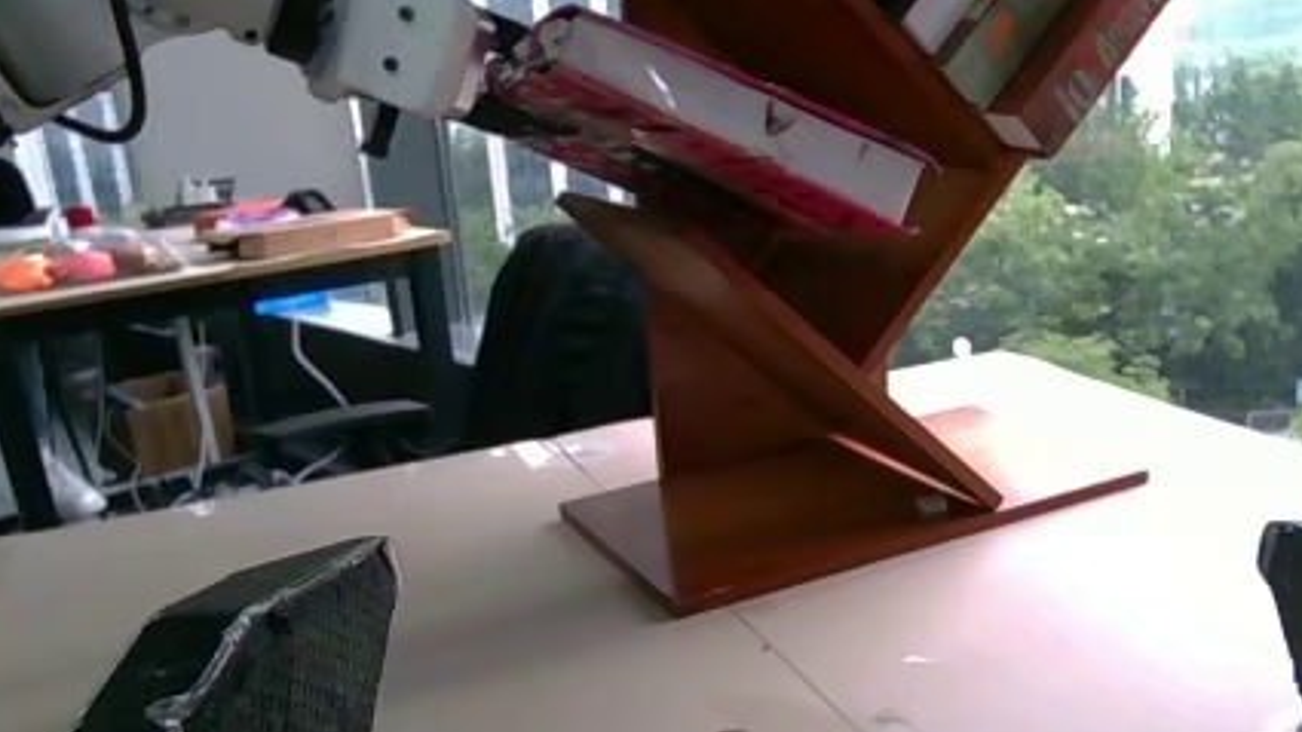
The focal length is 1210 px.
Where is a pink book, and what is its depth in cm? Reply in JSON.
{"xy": [644, 108], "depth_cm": 46.6}
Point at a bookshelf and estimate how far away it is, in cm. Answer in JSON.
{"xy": [889, 485], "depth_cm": 68.6}
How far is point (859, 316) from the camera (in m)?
0.619
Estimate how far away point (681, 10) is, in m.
0.638
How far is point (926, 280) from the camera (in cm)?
59.6
